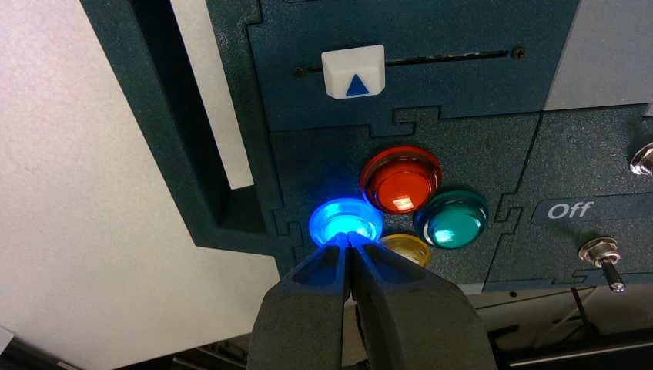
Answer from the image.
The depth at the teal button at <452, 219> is 14.2 cm.
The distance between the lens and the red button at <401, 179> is 12.8 cm.
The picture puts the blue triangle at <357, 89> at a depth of 9.9 cm.
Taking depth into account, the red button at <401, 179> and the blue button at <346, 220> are 3.0 cm apart.
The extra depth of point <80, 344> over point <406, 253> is 24.1 cm.
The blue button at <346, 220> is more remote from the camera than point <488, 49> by 3.6 cm.
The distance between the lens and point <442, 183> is 13.9 cm.
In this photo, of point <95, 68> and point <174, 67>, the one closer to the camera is point <174, 67>.
